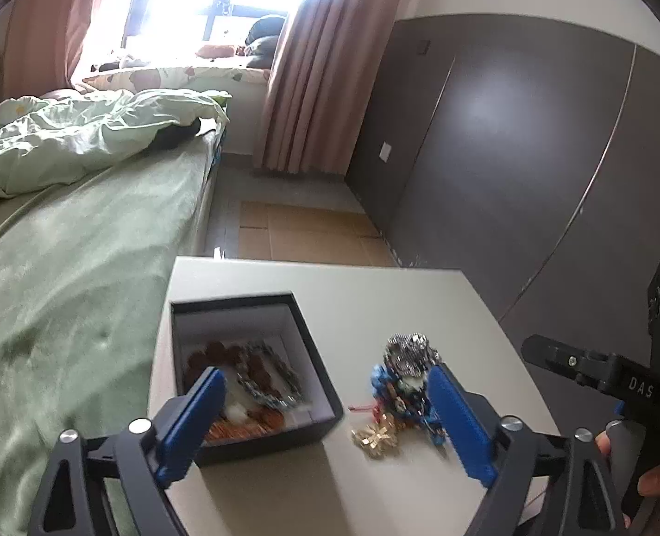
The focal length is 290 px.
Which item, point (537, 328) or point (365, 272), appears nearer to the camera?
point (365, 272)

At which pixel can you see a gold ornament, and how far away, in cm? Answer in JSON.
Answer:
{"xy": [376, 439], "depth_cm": 20.5}

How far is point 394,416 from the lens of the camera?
22.1cm

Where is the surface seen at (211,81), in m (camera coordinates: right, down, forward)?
(-0.656, -1.066, 1.254)

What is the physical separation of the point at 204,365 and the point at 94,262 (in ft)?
0.686

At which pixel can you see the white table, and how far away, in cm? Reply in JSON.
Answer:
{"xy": [328, 504], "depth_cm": 15.4}

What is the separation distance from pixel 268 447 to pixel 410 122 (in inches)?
52.72

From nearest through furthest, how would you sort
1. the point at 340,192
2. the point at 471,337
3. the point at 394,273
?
the point at 471,337, the point at 394,273, the point at 340,192

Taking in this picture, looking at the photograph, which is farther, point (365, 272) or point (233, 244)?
point (233, 244)

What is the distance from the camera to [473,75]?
763mm

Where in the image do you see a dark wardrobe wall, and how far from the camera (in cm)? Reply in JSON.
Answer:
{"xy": [513, 156], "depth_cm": 66.4}

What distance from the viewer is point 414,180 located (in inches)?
44.94

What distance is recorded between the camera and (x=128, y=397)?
0.170m

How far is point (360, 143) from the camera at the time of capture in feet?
5.378

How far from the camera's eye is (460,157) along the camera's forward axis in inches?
34.66

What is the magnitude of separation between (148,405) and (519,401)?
0.395 meters

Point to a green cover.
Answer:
[64, 268]

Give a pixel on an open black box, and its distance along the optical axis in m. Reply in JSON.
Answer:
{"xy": [254, 379], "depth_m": 0.204}

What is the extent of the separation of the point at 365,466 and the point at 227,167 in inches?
69.27

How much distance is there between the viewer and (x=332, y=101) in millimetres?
1428

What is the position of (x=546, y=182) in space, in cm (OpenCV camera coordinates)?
(56.7, -23.7, 56.2)

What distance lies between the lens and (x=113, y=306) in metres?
0.228
